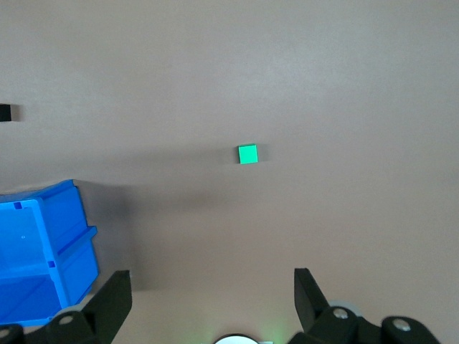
1. In the photo, does the green cube near (247, 150) appear to the left of the hand? Yes or no?
no
2. How far forward, along the gripper's axis, is the green cube near (247, 150) from the tips of the jaws? Answer in millimetres.
405
3. Which one, up or down in the camera frame, makes the tool point straight at the green cube near (247, 150)?
up
